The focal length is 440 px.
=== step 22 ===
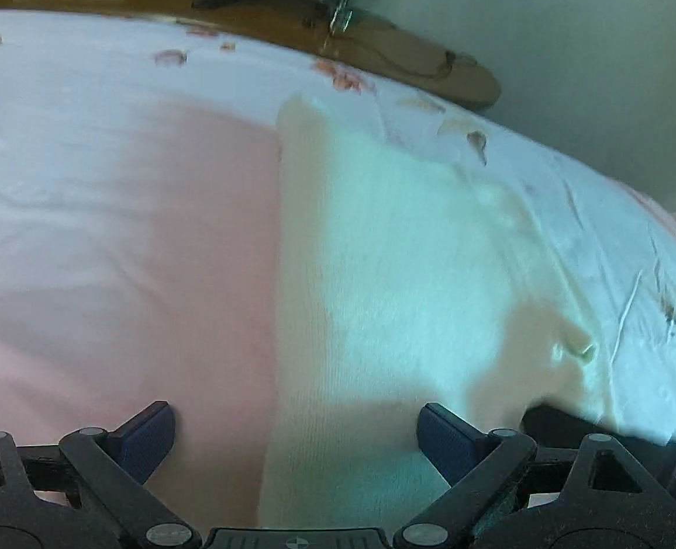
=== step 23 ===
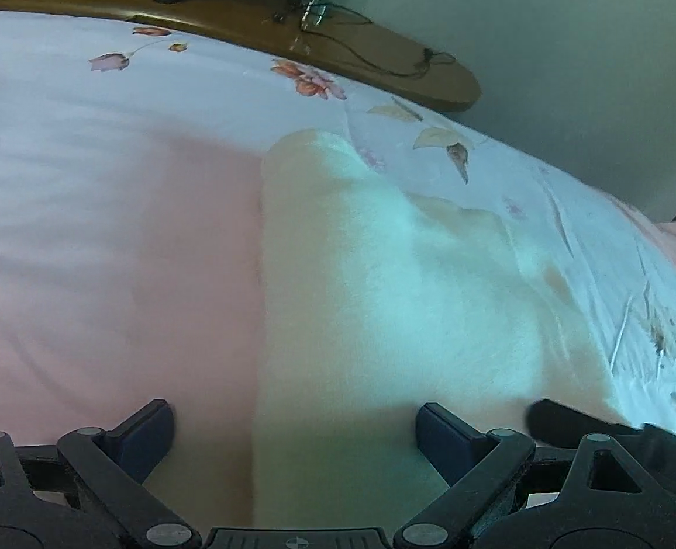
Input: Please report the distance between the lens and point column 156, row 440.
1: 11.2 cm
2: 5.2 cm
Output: 1: 11.2 cm
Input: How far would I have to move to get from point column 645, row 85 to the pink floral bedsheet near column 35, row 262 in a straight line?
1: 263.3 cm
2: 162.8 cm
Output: 2: 162.8 cm
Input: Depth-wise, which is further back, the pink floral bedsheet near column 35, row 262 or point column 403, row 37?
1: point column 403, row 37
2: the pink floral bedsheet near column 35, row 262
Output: 1: point column 403, row 37
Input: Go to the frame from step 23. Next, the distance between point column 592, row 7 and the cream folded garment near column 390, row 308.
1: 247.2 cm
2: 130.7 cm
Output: 2: 130.7 cm
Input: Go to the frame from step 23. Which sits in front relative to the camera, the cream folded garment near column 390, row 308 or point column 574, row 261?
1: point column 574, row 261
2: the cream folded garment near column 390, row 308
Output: 2: the cream folded garment near column 390, row 308
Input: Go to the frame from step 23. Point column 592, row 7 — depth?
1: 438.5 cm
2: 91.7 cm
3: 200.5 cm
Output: 2: 91.7 cm
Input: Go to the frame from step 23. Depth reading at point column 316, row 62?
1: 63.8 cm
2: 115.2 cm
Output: 1: 63.8 cm
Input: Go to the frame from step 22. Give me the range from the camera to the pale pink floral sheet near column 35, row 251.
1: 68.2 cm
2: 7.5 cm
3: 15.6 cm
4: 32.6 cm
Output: 3: 15.6 cm
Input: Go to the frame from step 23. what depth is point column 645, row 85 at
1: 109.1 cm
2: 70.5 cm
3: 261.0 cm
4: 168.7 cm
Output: 1: 109.1 cm
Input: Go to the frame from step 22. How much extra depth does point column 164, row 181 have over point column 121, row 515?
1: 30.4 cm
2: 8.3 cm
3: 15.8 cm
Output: 3: 15.8 cm
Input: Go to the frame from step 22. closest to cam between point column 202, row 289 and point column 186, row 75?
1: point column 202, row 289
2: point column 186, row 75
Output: 1: point column 202, row 289
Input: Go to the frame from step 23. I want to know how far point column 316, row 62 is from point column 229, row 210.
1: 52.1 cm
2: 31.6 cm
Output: 1: 52.1 cm
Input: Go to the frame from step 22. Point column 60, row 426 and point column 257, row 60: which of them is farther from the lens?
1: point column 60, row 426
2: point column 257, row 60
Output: 2: point column 257, row 60
